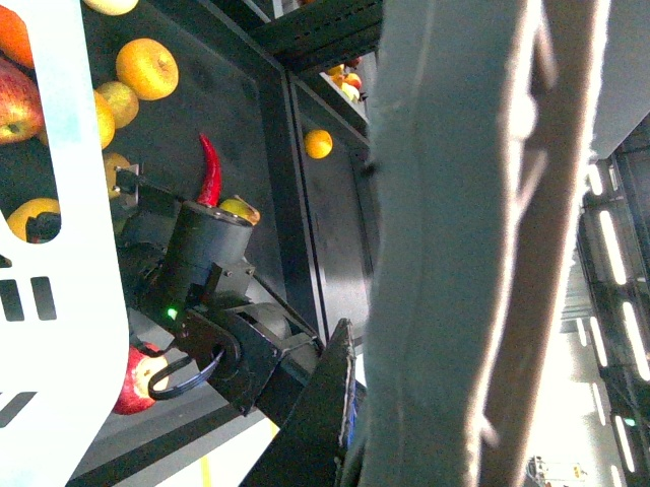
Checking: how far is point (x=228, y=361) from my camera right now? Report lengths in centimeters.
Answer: Around 28.1cm
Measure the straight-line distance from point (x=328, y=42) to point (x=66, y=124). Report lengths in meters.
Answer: Around 0.828m
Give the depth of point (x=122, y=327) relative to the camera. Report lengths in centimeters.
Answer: Around 19.3cm
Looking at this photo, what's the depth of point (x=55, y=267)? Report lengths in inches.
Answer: Around 7.4in
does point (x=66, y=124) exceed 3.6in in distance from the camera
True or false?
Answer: True
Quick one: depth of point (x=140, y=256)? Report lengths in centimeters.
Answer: Around 35.6cm
